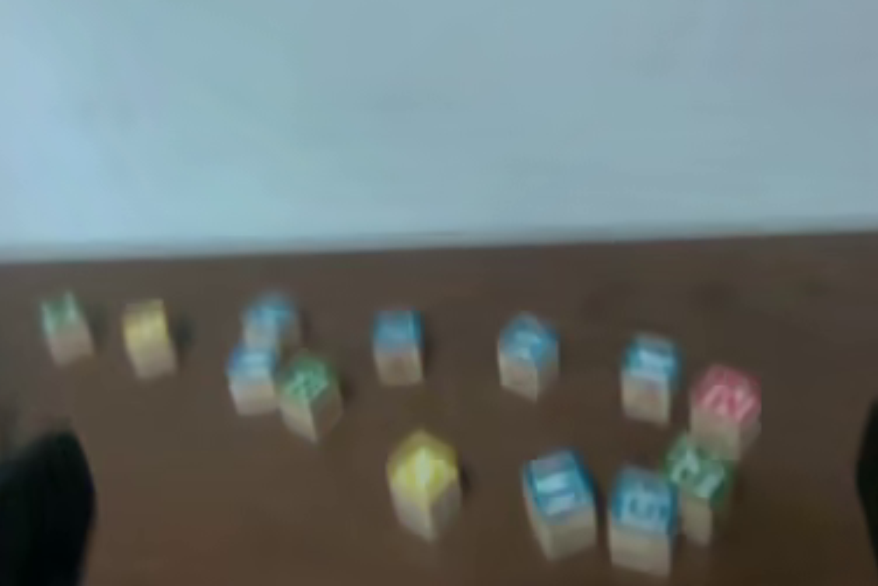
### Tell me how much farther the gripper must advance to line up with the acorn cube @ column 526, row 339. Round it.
About 14 in.

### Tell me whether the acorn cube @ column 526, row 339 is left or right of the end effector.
Right.

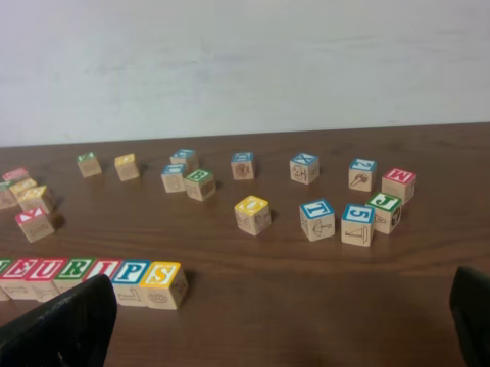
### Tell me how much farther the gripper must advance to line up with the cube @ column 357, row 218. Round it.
About 9 in.

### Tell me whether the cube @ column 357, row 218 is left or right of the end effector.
Right.

